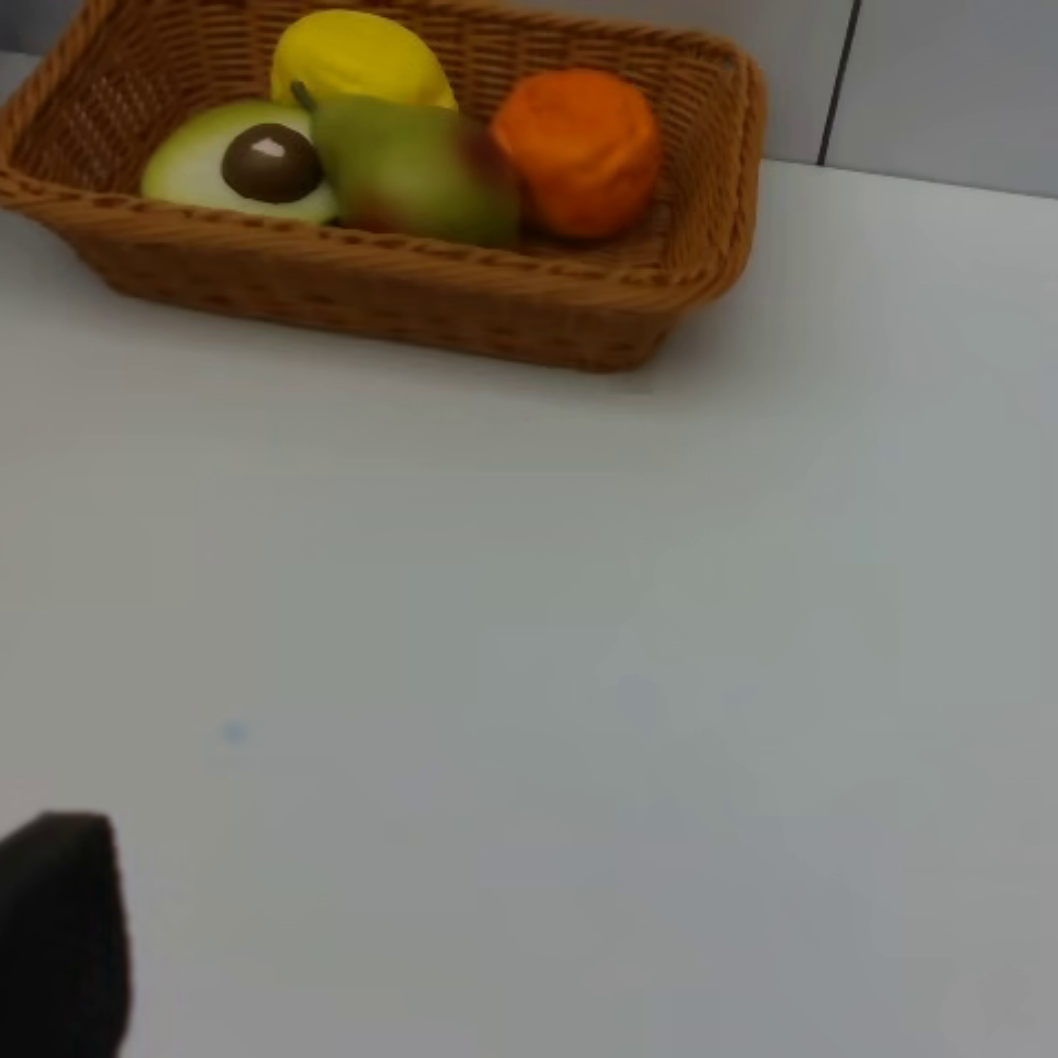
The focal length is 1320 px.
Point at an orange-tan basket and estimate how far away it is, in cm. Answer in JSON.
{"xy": [397, 298], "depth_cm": 51.5}
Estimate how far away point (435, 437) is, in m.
0.520
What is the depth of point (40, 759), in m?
0.412
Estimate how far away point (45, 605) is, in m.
0.451
